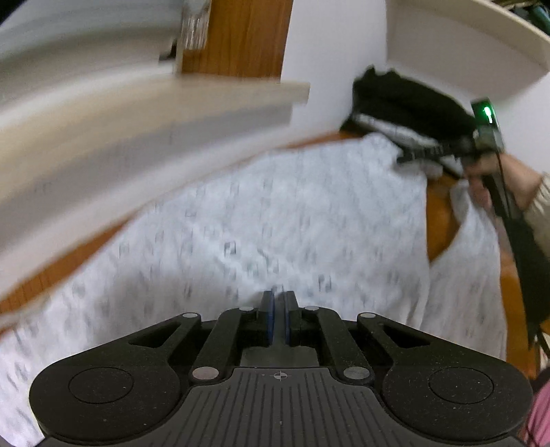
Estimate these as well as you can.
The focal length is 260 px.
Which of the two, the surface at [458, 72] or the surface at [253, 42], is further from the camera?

the surface at [458, 72]

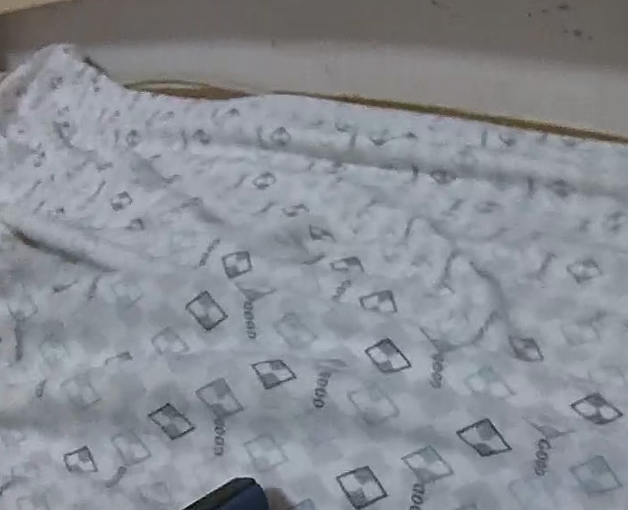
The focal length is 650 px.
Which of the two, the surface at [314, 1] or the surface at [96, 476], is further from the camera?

the surface at [314, 1]

